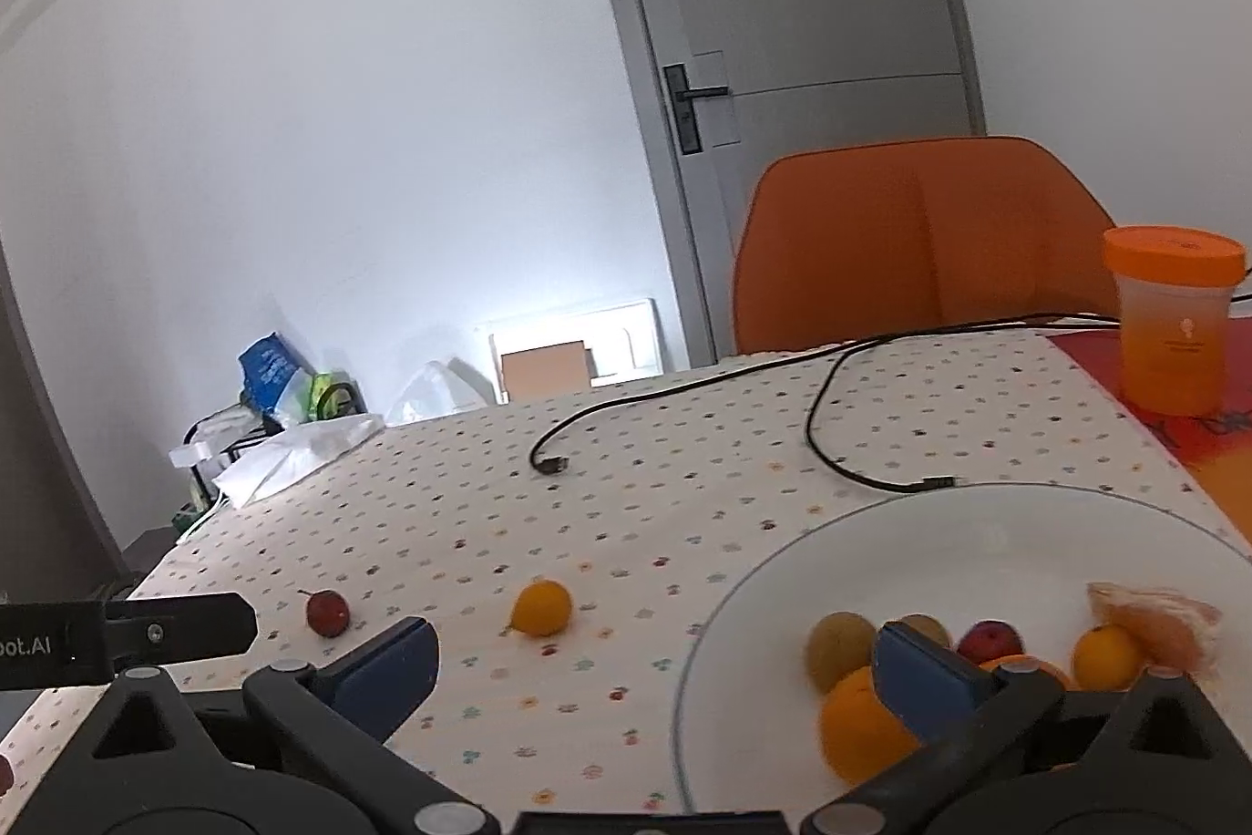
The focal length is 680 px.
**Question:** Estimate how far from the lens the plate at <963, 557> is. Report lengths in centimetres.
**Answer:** 24 centimetres.

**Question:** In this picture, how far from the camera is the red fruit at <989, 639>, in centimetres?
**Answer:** 20 centimetres.

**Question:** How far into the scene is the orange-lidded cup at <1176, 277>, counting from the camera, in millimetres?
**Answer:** 295 millimetres.

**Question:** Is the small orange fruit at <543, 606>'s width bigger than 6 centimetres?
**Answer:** No.

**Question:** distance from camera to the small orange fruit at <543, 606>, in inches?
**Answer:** 11 inches.

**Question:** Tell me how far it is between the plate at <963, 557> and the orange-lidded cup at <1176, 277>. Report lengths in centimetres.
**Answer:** 24 centimetres.

